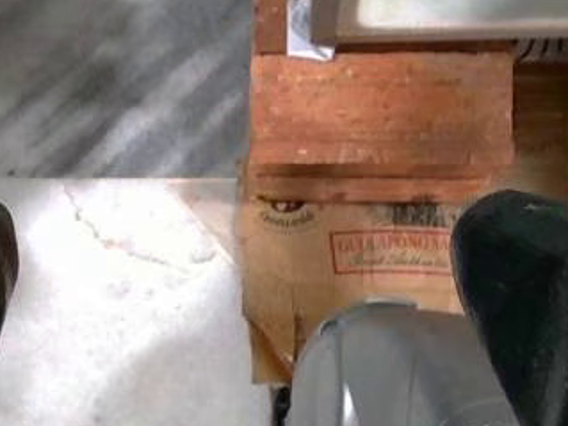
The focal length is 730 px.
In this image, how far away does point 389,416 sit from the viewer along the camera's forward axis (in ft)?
0.94

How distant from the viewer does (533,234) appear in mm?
86

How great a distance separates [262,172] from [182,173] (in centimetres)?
18.2

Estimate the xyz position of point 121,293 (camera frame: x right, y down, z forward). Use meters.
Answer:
(-0.172, 0.085, 0.753)

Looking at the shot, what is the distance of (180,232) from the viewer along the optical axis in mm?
758

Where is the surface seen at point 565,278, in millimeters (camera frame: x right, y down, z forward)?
(28, 7, 78)

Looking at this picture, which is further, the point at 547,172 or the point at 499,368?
the point at 547,172

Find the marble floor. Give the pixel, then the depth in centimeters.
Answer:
(68, 86), 78.9 centimeters

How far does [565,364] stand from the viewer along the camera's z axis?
7.9cm

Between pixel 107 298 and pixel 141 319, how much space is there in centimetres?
4.3

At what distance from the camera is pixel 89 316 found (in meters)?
0.75

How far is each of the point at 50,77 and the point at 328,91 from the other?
368 mm

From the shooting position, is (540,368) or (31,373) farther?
(31,373)

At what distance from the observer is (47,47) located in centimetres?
79.6

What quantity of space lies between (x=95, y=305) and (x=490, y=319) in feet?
2.30

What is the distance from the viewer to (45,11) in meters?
0.80

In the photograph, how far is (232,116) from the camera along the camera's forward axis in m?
0.77

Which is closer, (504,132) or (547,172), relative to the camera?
(504,132)
